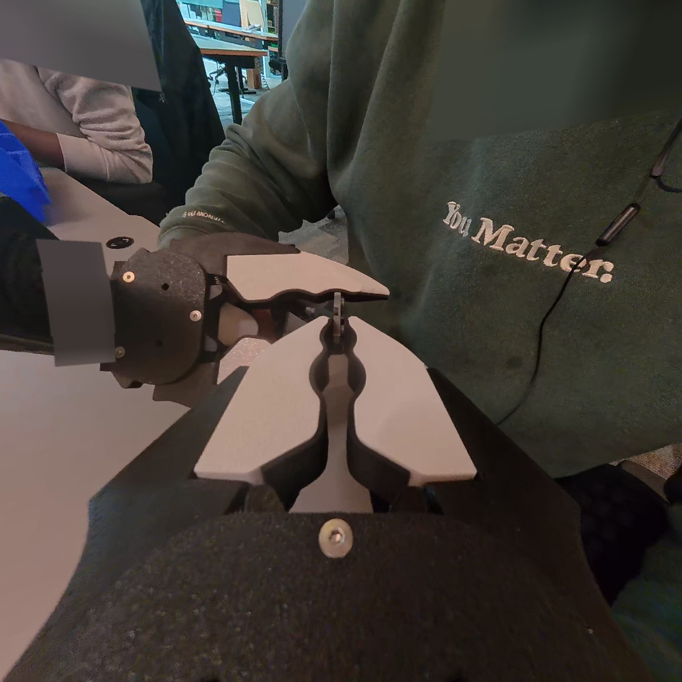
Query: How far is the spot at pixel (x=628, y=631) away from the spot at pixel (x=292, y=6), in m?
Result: It comes to 2.34 meters.
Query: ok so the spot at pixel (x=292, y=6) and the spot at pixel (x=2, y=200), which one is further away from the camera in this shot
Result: Looks like the spot at pixel (x=292, y=6).
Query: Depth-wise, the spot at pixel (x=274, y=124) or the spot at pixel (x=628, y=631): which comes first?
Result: Pretty sure it's the spot at pixel (x=628, y=631).
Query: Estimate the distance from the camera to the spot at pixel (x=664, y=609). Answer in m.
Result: The depth is 0.17 meters.
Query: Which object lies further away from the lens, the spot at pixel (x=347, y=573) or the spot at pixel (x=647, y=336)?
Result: The spot at pixel (x=647, y=336).
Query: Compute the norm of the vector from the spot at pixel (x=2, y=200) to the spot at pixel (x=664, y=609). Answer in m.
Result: approx 0.36 meters
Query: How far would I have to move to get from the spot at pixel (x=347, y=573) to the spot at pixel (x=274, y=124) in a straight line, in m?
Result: Looks like 0.39 meters.
